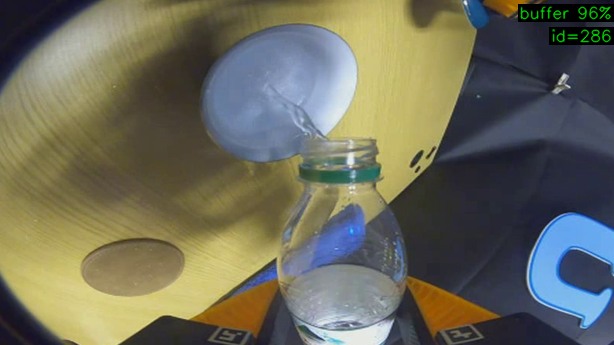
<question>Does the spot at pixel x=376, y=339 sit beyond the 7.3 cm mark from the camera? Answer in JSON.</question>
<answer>{"value": true}</answer>
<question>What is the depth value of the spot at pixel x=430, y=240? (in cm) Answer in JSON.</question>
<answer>{"value_cm": 45.7}</answer>
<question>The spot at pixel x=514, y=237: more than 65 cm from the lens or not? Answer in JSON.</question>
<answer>{"value": false}</answer>
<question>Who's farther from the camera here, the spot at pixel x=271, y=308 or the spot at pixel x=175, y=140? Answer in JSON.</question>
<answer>{"value": "spot at pixel x=175, y=140"}</answer>
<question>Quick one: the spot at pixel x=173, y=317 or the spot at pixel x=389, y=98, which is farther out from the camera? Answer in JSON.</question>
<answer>{"value": "spot at pixel x=389, y=98"}</answer>
